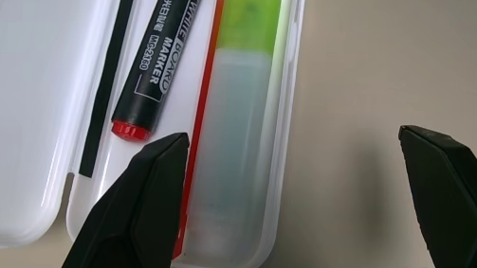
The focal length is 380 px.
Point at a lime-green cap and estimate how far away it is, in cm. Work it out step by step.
Pixel: (251, 5)
Opposite edges: (223, 12), (277, 20)
Size in the image = sqrt((277 - 223)**2 + (20 - 12)**2) = 55 px
Physical size ~ 2.5 cm
Distance = focal length * physical size / size in the image = 380 * 2.5 / 55 = 17.3 cm
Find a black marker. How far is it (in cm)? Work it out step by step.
Pixel: (139, 104)
Opposite edges: (152, 15), (189, 30)
Size in the image = sqrt((189 - 152)**2 + (30 - 15)**2) = 40 px
Physical size ~ 1.8 cm
Distance = focal length * physical size / size in the image = 380 * 1.8 / 40 = 17.1 cm
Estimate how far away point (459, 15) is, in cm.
17.4
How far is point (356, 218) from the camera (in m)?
0.155
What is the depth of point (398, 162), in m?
0.159
